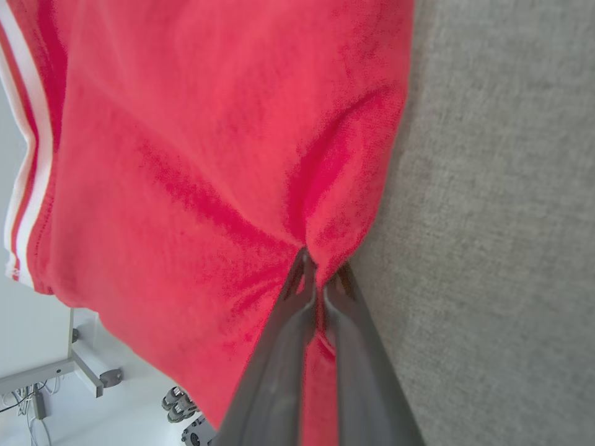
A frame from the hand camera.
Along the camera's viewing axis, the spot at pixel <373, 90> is seventy-eight millimetres out.
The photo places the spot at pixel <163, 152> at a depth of one hundred twenty-nine millimetres.
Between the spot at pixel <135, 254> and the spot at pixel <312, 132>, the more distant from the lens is the spot at pixel <135, 254>.
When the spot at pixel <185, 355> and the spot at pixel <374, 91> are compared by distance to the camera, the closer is the spot at pixel <374, 91>.
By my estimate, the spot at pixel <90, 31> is one hundred thirty-seven millimetres from the camera.
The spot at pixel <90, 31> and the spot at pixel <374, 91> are one hundred thirty-five millimetres apart.
